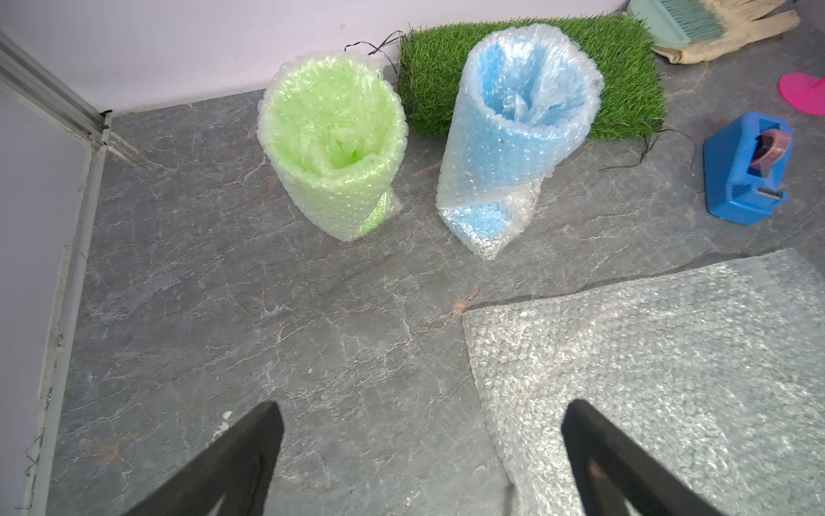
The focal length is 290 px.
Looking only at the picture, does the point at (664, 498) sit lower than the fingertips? Yes.
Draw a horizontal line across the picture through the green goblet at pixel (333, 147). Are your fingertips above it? No.
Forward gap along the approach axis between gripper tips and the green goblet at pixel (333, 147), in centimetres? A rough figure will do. About 17 cm.
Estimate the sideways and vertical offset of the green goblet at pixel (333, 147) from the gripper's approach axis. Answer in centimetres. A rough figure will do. Move the gripper 6 cm left and 6 cm up.
